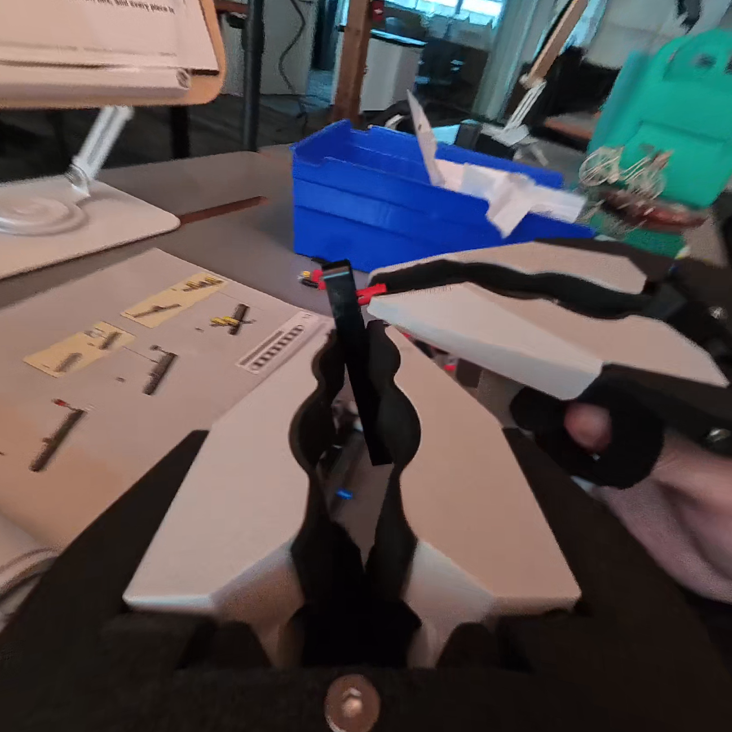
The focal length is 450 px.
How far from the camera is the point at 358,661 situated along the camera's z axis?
0.184m

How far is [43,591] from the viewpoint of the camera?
6.2 cm

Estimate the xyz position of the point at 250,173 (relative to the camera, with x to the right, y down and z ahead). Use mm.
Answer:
(-168, -277, 674)

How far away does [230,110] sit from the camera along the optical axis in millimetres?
4228

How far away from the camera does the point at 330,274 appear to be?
0.422ft

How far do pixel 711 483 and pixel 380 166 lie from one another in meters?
0.553

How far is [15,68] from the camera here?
291mm

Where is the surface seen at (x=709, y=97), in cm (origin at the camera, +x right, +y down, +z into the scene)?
(74.4, -57.8, 102.8)

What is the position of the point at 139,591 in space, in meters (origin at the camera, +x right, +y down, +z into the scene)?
(-0.032, 0.032, 0.063)

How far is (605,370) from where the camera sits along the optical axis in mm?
121

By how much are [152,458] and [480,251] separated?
0.198 metres

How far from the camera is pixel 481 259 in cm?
14.1

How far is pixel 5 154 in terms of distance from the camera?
7.077 feet

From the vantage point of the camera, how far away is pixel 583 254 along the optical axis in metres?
0.163
